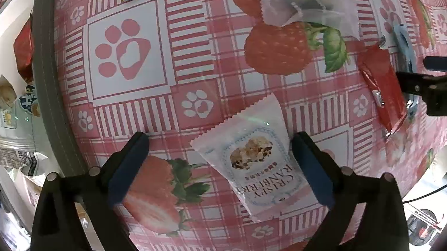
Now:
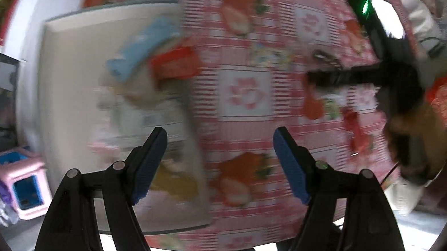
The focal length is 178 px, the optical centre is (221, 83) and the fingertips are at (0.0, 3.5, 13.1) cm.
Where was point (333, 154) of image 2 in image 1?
[347, 141]
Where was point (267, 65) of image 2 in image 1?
out of view
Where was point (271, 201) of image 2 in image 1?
[222, 232]
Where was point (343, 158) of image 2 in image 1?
[366, 145]
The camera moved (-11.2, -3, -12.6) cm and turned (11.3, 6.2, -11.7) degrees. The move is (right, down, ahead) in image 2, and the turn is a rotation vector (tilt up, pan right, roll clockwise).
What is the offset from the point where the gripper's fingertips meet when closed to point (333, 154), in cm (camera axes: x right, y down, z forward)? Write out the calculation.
Same point in image 1: (347, 141)
Lens distortion: too large to triangulate
Depth by eye ≈ 23.1 cm
Right of the camera ≈ 18.5 cm
Down from the camera ≈ 11.6 cm
From the fingertips = (right, down, depth) − fingertips = (18.5, 11.6, 23.1) − (0.0, 3.5, 13.1) = (18.5, 8.1, 10.0) cm
Between the fingers? no
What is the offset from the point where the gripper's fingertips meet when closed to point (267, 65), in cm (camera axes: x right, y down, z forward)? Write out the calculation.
Same point in image 1: out of view, so can't triangulate
Depth by eye ≈ 24.2 cm
Right of the camera ≈ 6.5 cm
Down from the camera ≈ -2.6 cm
From the fingertips = (right, down, depth) − fingertips = (6.5, -2.6, 24.2) − (0.0, 3.5, 13.1) = (6.5, -6.1, 11.1) cm
Between the fingers? no
